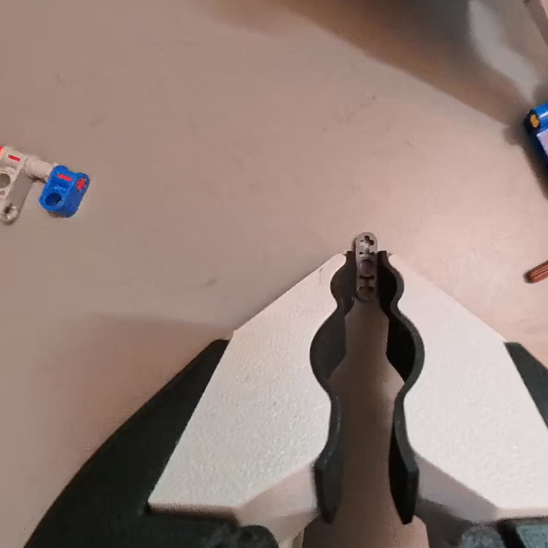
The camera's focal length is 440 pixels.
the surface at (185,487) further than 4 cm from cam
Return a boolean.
true

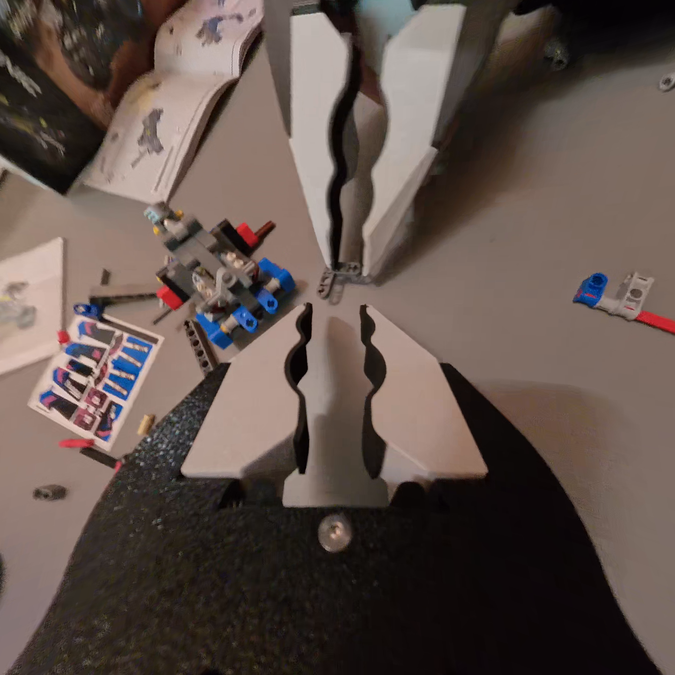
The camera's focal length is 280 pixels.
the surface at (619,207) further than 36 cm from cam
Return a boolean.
false

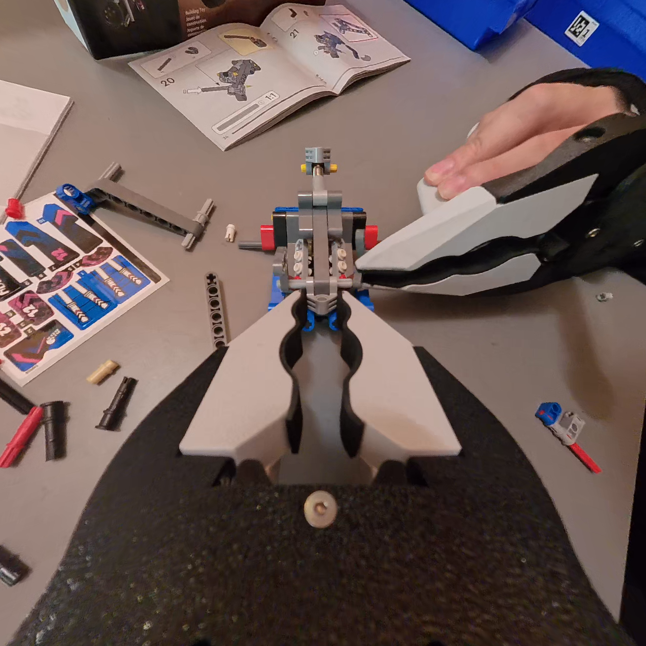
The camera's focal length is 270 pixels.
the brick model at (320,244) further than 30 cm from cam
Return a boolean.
false

